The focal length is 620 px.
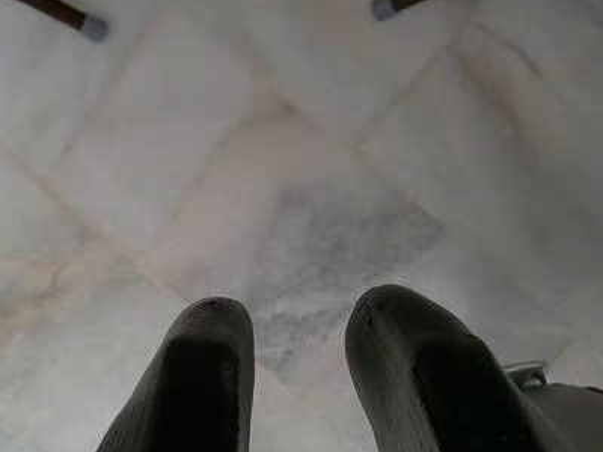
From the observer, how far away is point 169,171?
704 millimetres

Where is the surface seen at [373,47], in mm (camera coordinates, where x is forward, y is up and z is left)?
(727, 203, -81)

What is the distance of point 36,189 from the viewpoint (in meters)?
0.703

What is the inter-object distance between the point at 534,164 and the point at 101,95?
50.1 centimetres

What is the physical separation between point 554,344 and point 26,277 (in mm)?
598

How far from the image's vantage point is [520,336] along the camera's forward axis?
678 mm

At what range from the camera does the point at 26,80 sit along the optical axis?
72.6 cm

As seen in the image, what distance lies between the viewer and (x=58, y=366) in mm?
674

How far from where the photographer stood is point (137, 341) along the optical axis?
677mm

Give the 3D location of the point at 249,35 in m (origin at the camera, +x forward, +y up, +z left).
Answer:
(0.728, 0.220, 0.061)

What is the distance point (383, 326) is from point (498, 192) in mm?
651

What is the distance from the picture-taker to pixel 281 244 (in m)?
0.692

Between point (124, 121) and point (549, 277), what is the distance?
0.511 metres

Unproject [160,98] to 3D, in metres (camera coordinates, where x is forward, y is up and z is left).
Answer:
(0.717, 0.147, 0.165)

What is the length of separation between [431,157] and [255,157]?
7.82 inches

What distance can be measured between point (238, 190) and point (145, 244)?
124 mm

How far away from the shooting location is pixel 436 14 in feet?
2.406

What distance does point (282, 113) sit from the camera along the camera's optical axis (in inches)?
28.13
